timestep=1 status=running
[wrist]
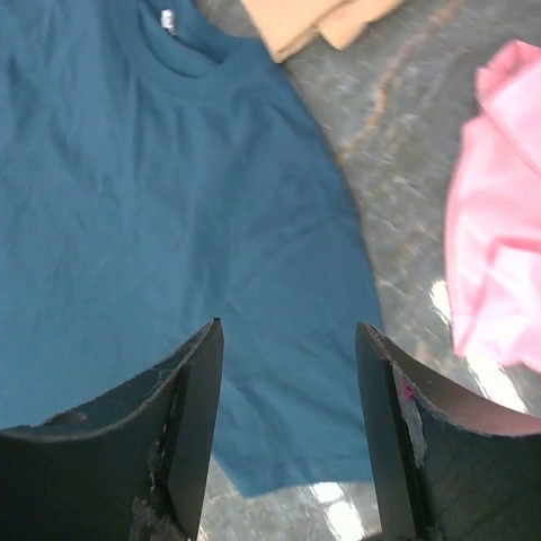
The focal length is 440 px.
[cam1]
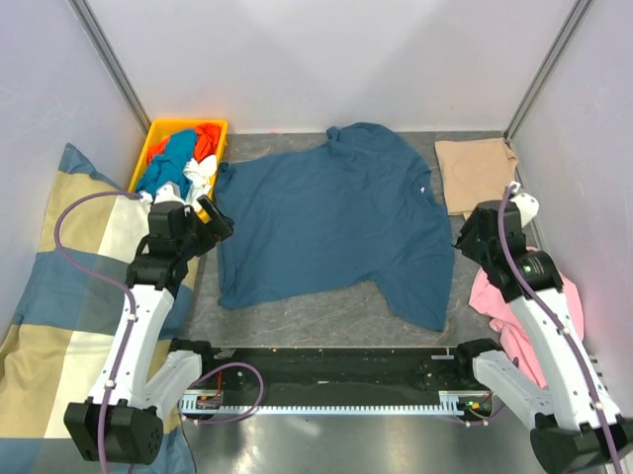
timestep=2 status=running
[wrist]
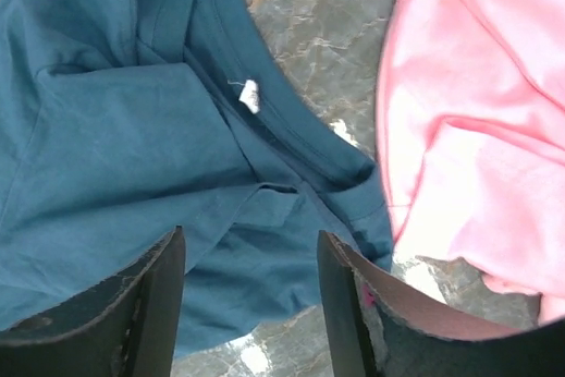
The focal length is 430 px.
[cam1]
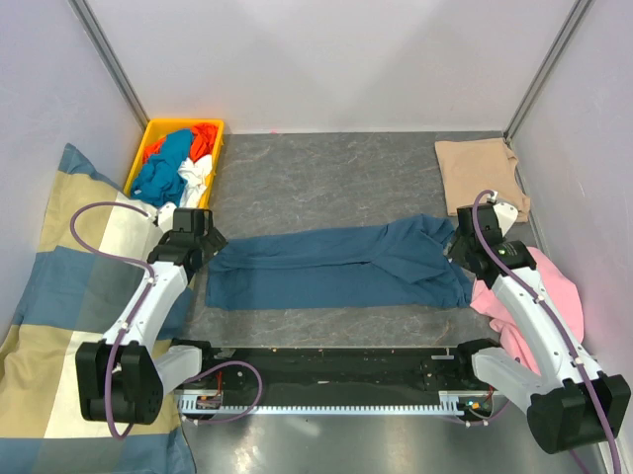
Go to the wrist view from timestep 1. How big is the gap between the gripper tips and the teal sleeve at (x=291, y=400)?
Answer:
About 22.8 cm.
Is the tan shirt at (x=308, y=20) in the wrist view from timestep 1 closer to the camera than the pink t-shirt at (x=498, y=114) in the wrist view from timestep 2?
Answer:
No.
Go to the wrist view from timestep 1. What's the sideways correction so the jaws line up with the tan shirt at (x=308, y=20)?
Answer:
1.4 cm to the right.
